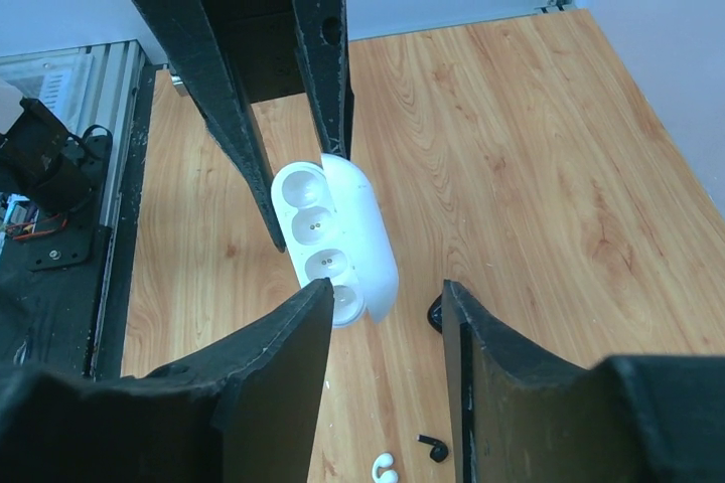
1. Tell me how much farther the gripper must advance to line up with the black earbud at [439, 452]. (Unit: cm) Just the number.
2.1
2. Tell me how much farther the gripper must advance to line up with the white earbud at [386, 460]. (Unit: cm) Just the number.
1.5
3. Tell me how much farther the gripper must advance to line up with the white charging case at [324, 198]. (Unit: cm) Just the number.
3.3
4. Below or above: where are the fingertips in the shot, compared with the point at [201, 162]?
Below
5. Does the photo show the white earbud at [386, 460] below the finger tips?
Yes
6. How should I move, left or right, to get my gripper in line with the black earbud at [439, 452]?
right
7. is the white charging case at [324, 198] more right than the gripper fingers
No
